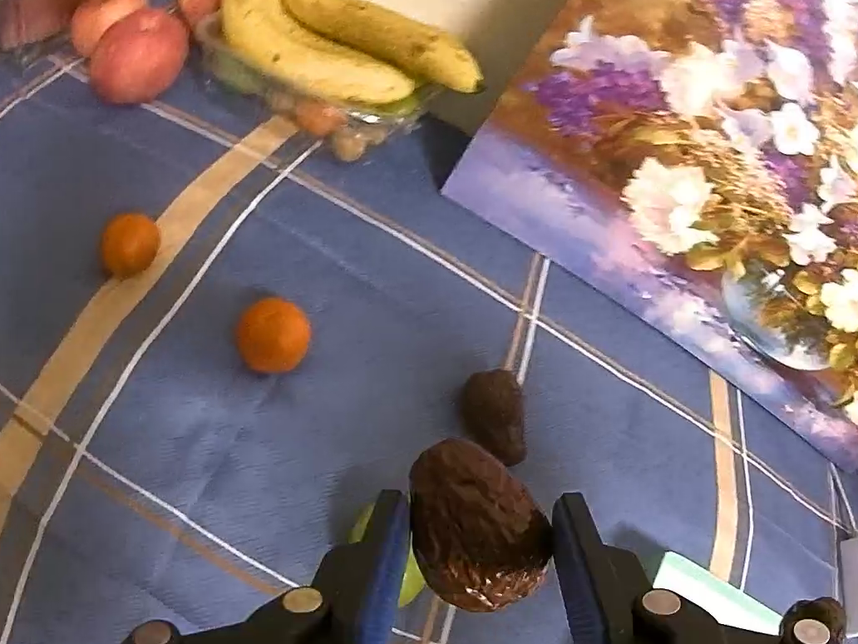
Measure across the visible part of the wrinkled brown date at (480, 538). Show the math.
Physical span ≈ 4.4 cm
Endpoints: (437, 442), (510, 602)
Apparent span = √((510 − 437)² + (602 − 442)²) = 176 px
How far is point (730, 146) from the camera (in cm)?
31.2
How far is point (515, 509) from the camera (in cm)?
11.8
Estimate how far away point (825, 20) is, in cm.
22.9
